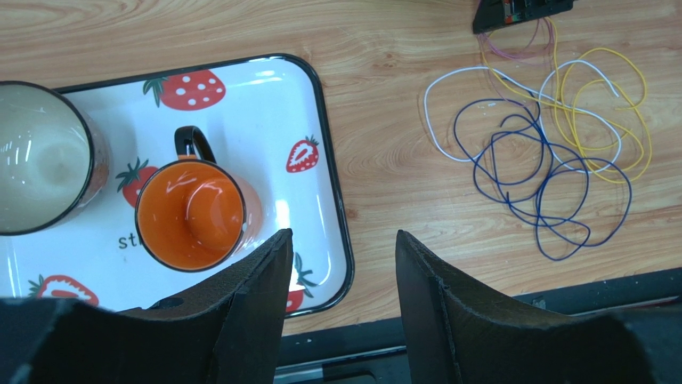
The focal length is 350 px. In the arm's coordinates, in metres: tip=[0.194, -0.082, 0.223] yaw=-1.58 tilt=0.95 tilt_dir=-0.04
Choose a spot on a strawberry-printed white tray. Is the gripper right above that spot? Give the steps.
Strawberry-printed white tray: at (264, 103)
Spot straight below the gripper: (335, 228)
Gap right in the image: about -0.077 m
Gap up in the image: about 0.129 m
Image right, in the arm's axes = (cos(yaw), sin(yaw)) = (cos(-1.58), sin(-1.58)) = (-0.009, -1.000)
Image up, in the arm's axes = (-sin(yaw), cos(yaw)) = (1.000, -0.009)
Move = gap right * image right + gap up * image up = -0.077 * (-0.009, -1.000) + 0.129 * (1.000, -0.009) = (0.130, 0.076) m
Goal = tip + move = (0.194, -0.082) + (0.130, 0.076) = (0.324, -0.006) m
Distance to move = sqrt(0.130^2 + 0.076^2) = 0.151 m
Lined up (within 0.02 m)? 0.151 >= 0.02, so no
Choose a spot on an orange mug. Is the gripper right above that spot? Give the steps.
Orange mug: at (191, 214)
Spot straight below the gripper: (335, 228)
Gap right in the image: about -0.147 m
Gap up in the image: about 0.012 m
Image right, in the arm's axes = (cos(yaw), sin(yaw)) = (cos(-1.58), sin(-1.58)) = (-0.009, -1.000)
Image up, in the arm's axes = (-sin(yaw), cos(yaw)) = (1.000, -0.009)
Move = gap right * image right + gap up * image up = -0.147 * (-0.009, -1.000) + 0.012 * (1.000, -0.009) = (0.013, 0.147) m
Goal = tip + move = (0.194, -0.082) + (0.013, 0.147) = (0.207, 0.065) m
Distance to move = sqrt(0.013^2 + 0.147^2) = 0.148 m
Lined up (within 0.02 m)? 0.148 >= 0.02, so no
